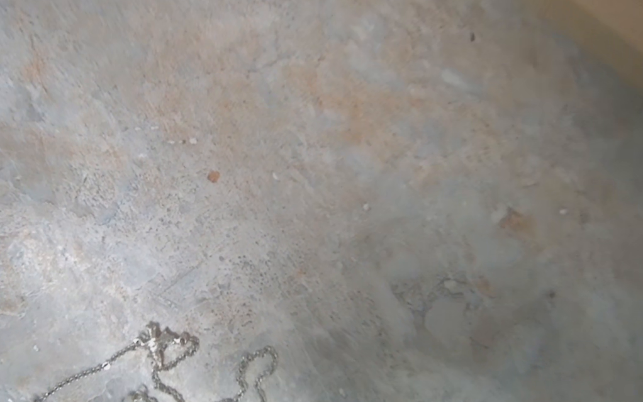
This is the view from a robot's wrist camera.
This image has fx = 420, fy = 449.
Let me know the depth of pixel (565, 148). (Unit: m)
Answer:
Estimated at 0.143 m.
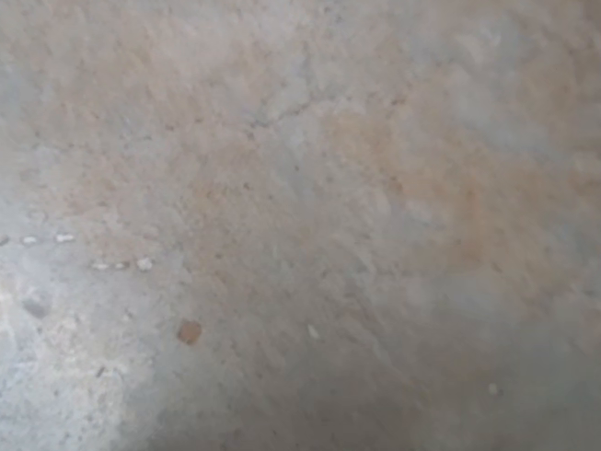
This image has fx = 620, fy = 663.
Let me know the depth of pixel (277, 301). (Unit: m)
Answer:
Estimated at 0.099 m.
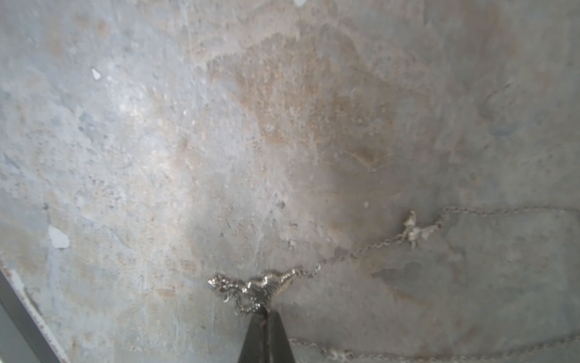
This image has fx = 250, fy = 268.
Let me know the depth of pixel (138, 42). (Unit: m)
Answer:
Estimated at 0.075 m.
